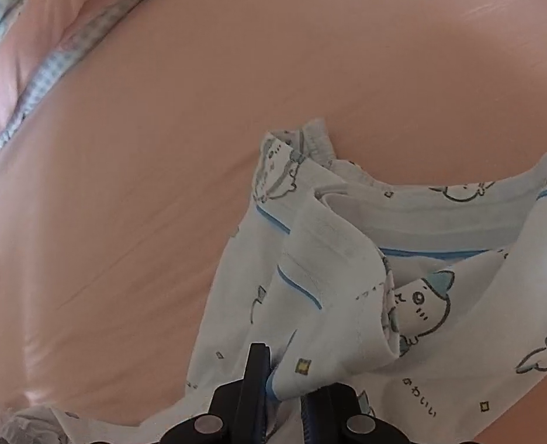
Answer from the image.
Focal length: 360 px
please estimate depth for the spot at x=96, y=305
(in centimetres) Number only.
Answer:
29.1
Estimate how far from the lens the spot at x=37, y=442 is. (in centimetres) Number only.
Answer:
17.4
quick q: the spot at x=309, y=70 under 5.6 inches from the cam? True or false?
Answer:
False
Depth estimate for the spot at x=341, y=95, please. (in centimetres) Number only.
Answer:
22.2
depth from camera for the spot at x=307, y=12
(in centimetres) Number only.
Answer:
27.6
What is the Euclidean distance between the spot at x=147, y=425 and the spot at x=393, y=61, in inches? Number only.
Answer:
11.5
